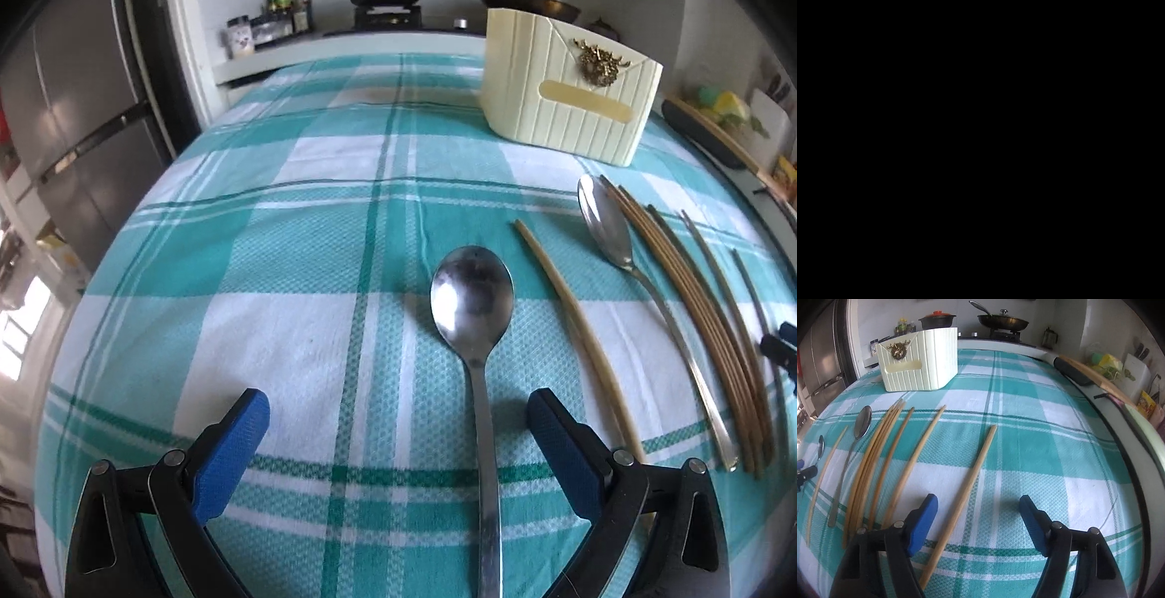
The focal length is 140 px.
Q1. Say which is nearer to the lens: pixel <1001, 501> or the checked worktop at <1027, 449>. Answer in JSON.
A1. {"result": "pixel <1001, 501>"}

Q2. Say which is nearer to the lens: pixel <957, 403> or pixel <964, 500>. Answer in JSON.
A2. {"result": "pixel <964, 500>"}

Q3. Say which is nearer to the lens: the single chopstick at <968, 487> or the cream holder at <919, 366>. Answer in JSON.
A3. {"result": "single chopstick"}

Q4. Say which is nearer to the lens: pixel <1010, 390> or pixel <1059, 488>. Answer in JSON.
A4. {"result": "pixel <1059, 488>"}

Q5. Say which is nearer to the lens: pixel <1020, 479> or pixel <1037, 527>. Answer in JSON.
A5. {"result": "pixel <1037, 527>"}

